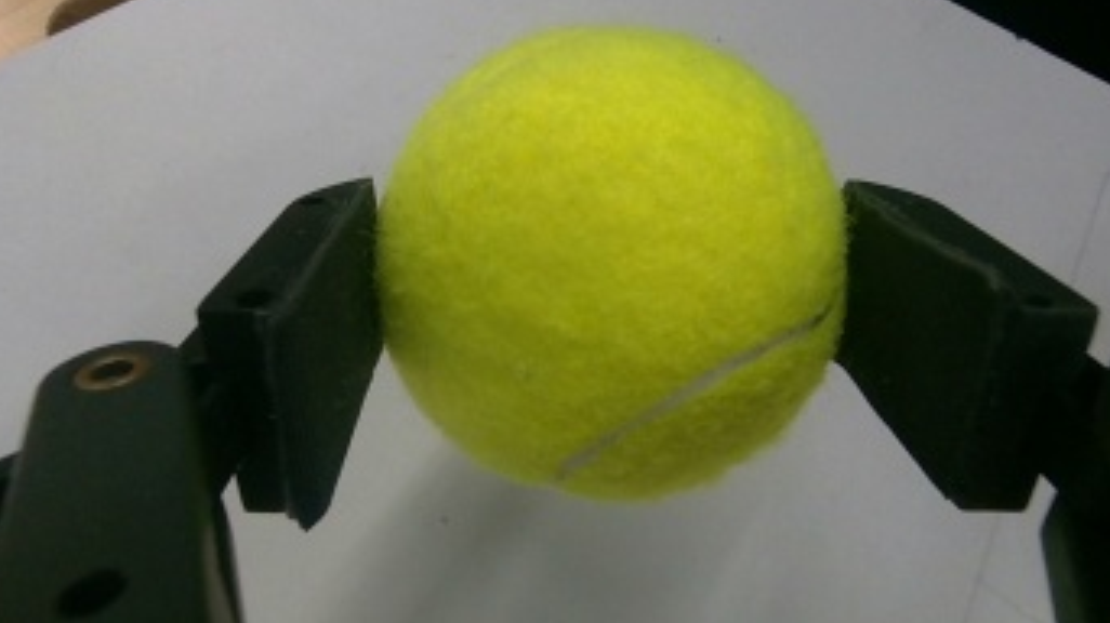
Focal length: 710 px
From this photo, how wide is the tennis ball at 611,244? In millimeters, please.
67 millimeters
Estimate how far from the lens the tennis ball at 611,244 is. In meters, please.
0.088 meters
